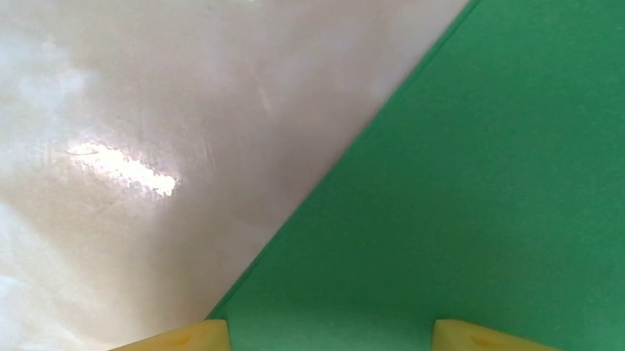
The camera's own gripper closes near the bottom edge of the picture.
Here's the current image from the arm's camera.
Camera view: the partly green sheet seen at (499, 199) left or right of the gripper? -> Right, as far as I can tell.
